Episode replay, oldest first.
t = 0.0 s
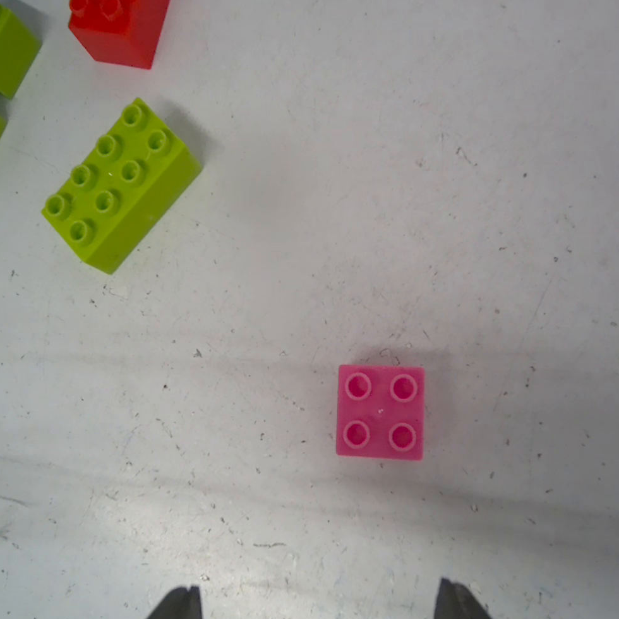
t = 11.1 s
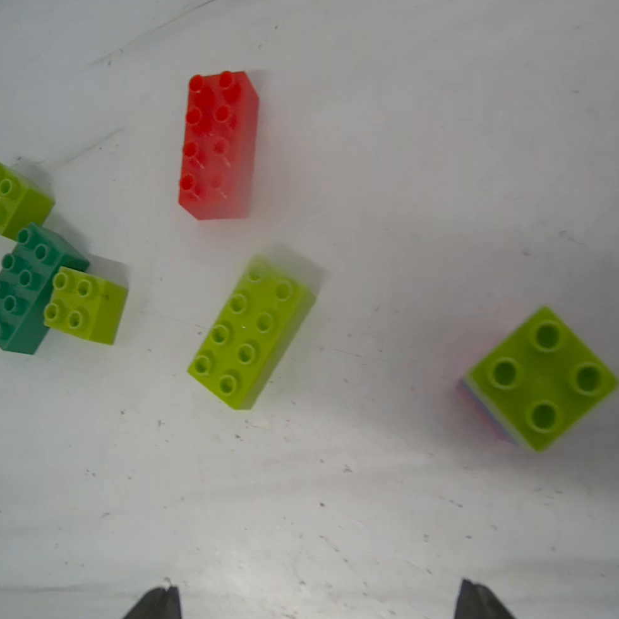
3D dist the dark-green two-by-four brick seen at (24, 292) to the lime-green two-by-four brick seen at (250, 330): 0.140 metres
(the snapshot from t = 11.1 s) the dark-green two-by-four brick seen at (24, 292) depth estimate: 0.238 metres
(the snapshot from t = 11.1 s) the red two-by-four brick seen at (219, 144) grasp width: 0.035 metres
